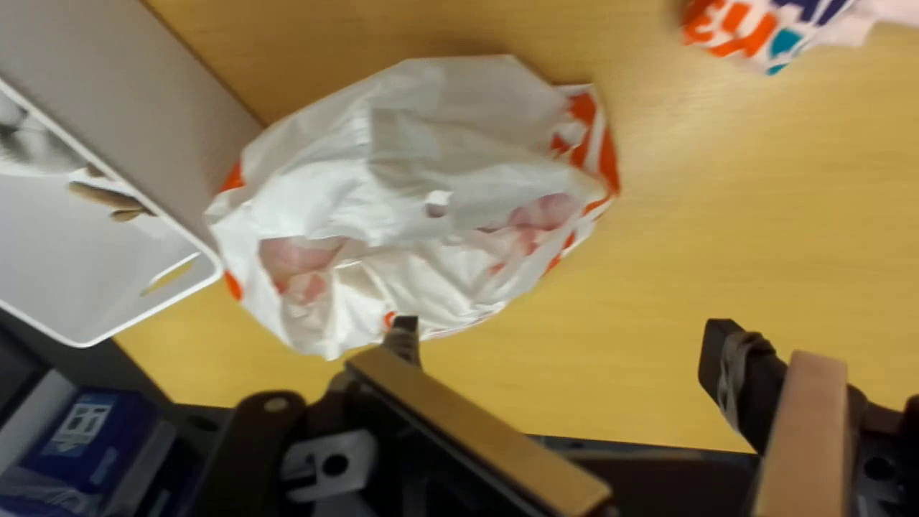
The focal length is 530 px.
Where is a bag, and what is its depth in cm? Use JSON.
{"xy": [416, 194], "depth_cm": 35.4}
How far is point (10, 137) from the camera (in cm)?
42.4
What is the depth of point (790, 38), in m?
0.333
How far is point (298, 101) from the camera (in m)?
0.500
